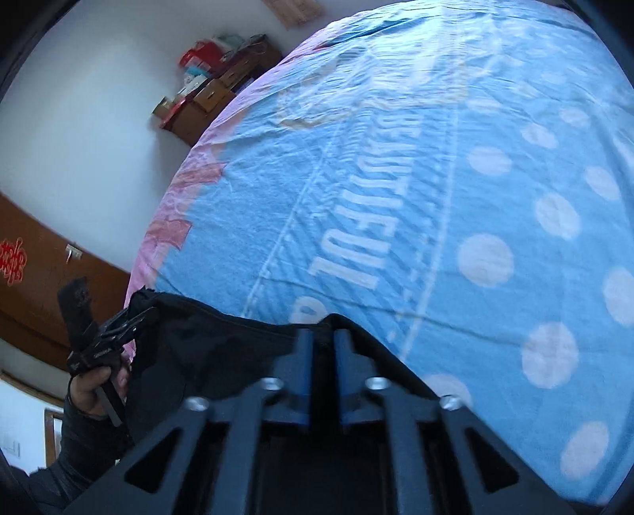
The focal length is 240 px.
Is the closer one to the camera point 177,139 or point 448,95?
point 448,95

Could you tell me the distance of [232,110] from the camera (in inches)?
17.02

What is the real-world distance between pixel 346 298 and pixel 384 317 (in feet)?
0.082

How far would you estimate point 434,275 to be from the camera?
11.1cm

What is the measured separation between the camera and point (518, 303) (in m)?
0.082

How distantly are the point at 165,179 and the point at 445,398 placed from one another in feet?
7.212

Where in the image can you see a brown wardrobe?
(40, 277)

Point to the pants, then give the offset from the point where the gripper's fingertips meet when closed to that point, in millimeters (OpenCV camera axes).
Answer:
[222,349], offset (-71, 18, 29)

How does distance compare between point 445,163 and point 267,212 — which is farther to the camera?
point 267,212

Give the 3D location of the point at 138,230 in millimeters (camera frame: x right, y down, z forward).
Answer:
(-1445, -339, 1531)

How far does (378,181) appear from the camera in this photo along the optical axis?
15.5 cm

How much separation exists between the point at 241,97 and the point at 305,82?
0.229m

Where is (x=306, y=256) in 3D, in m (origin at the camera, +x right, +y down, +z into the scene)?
(-0.009, -0.011, 0.164)

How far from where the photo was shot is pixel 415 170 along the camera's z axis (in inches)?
5.55

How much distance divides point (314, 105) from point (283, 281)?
24.6 centimetres

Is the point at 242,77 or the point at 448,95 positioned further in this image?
the point at 242,77

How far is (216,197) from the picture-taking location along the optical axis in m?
0.307

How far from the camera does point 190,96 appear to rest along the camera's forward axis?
116.9cm

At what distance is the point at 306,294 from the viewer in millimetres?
151
